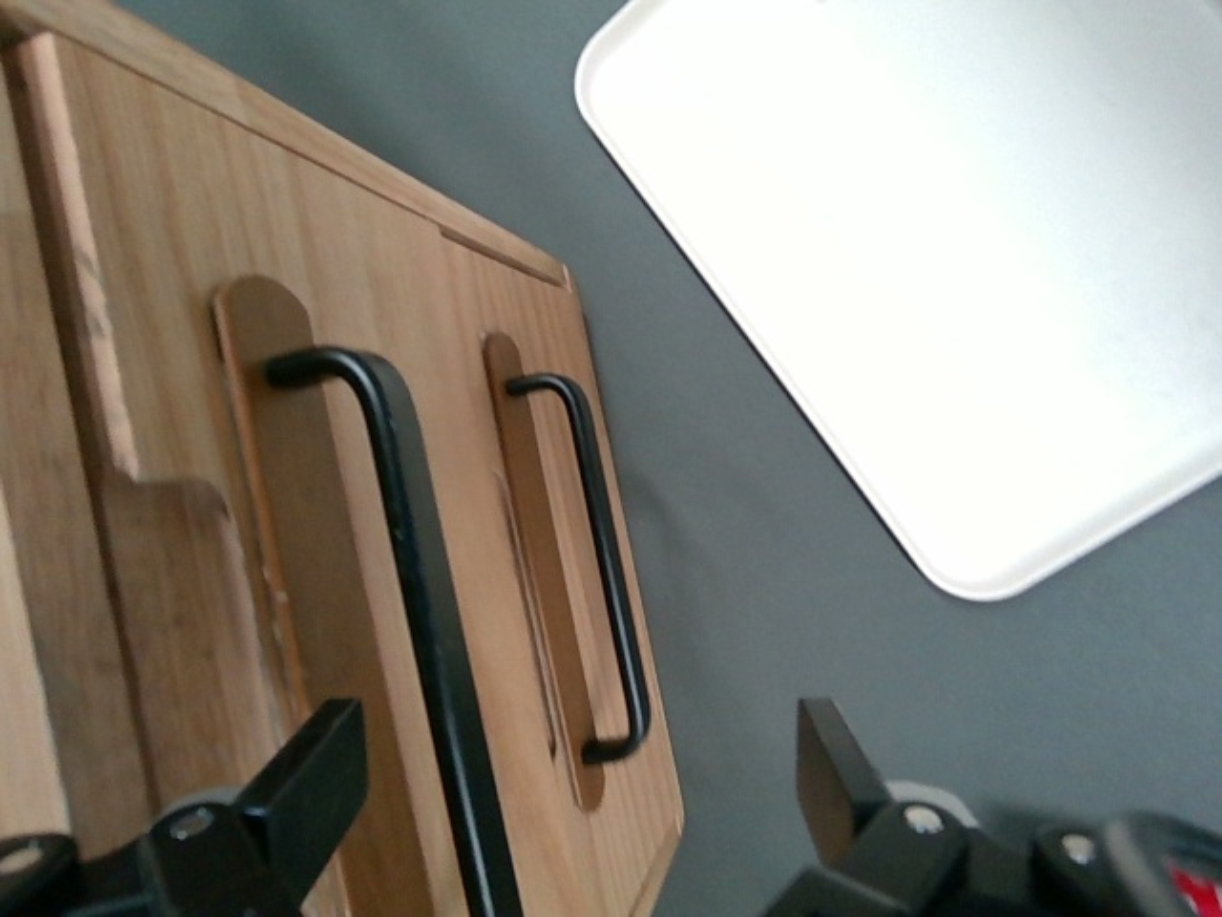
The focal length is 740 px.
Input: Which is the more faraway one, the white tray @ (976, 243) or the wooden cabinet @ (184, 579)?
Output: the white tray
